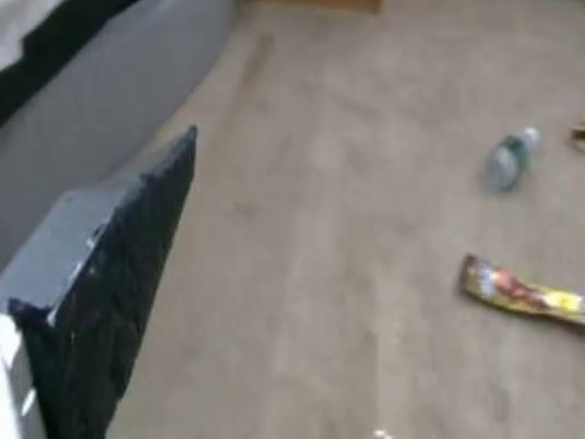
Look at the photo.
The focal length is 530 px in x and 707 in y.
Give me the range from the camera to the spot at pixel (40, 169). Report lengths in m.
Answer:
0.83
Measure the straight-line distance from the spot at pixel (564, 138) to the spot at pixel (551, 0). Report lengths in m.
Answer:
0.75
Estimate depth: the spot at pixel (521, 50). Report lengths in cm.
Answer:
139
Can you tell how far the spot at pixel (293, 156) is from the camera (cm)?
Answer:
104
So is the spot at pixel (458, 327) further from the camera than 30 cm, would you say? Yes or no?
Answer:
Yes.
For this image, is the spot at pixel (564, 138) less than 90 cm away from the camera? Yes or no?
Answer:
No.
